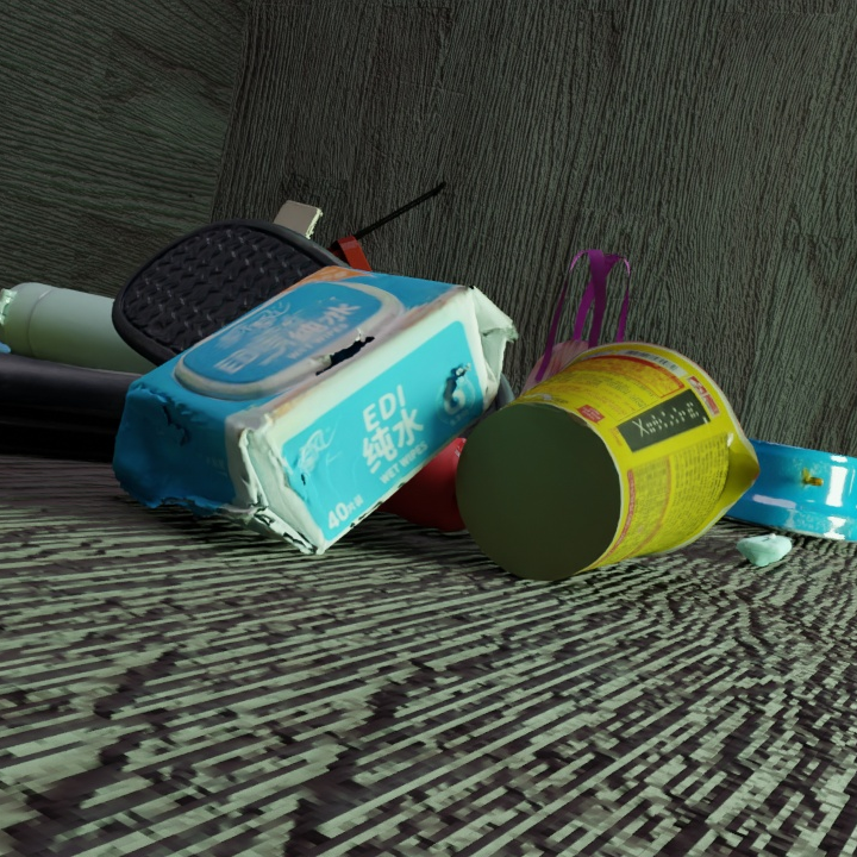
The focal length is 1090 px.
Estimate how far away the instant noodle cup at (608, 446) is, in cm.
45.2
